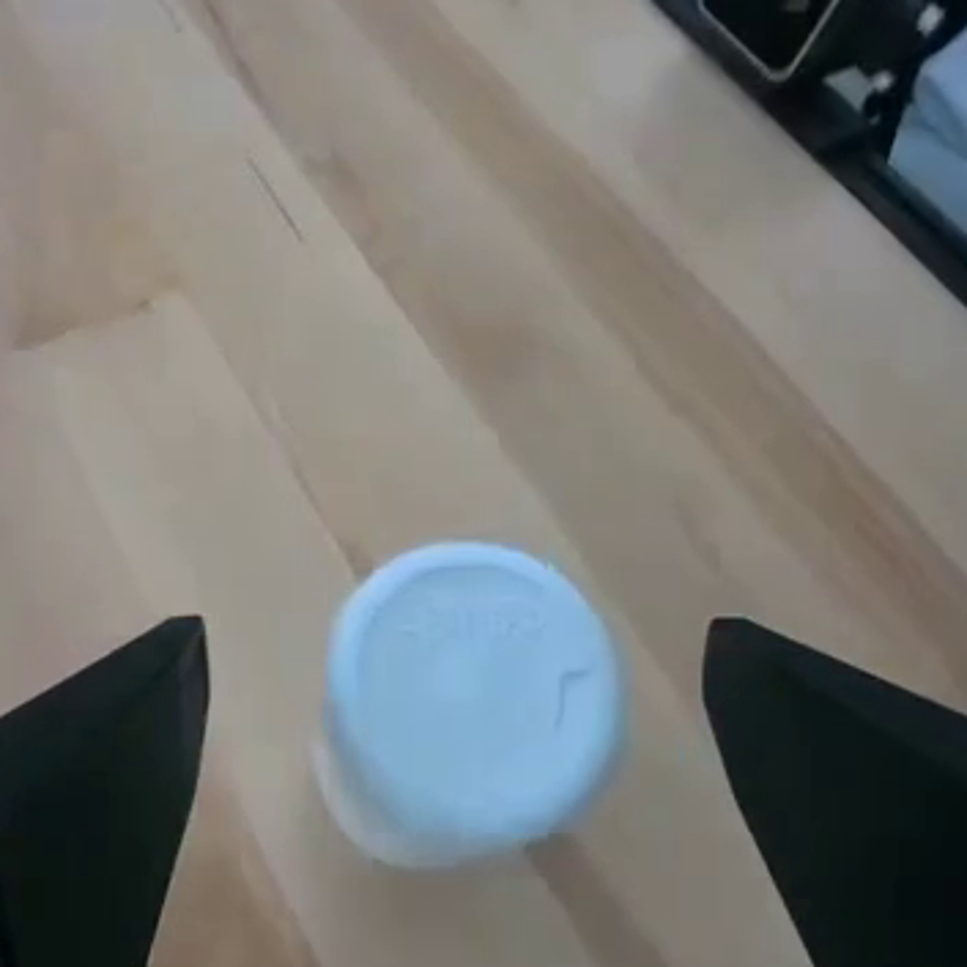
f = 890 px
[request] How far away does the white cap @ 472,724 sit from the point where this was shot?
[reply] Looks like 112 mm.
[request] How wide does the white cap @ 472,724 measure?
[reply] Close to 37 mm.
